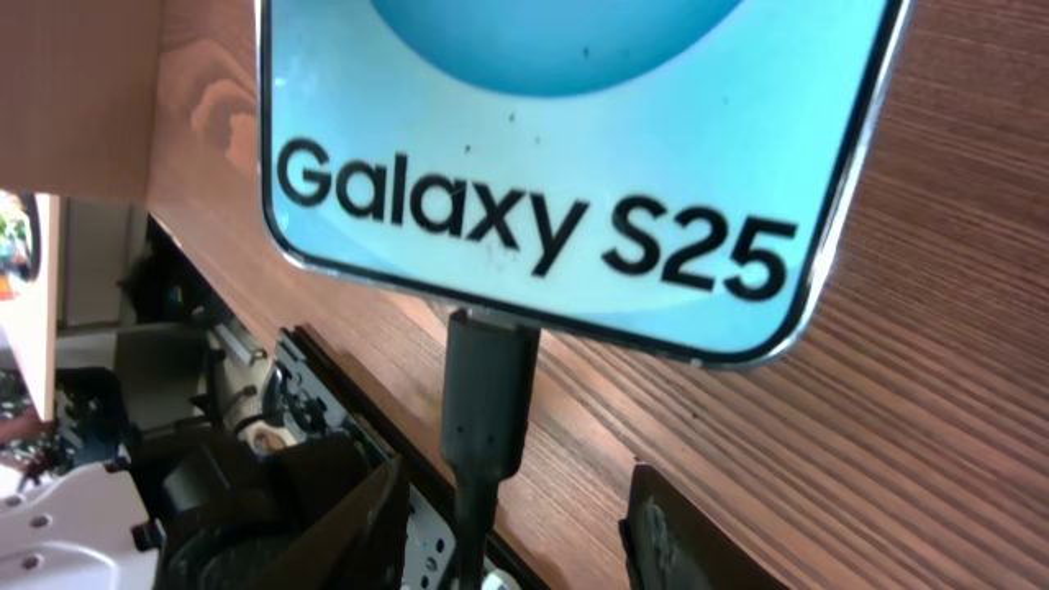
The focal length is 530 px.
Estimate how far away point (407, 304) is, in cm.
37.4
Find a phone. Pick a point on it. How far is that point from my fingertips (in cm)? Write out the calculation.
Where the fingertips would meet: at (518, 488), depth ≈ 9.5 cm
Phone: at (569, 164), depth ≈ 5.7 cm
Forward = object depth - fingertip depth = 5.7 - 9.5 = -3.8 cm
Right of the fingertips ≈ 0.6 cm
Down from the fingertips ≈ -4.9 cm
Distance = sqrt(forward^2 + right^2 + down^2) = sqrt((-3.8)^2 + 0.6^2 + (-4.9)^2) = 6.2 cm
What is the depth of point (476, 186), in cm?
6.1
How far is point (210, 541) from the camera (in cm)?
25.6
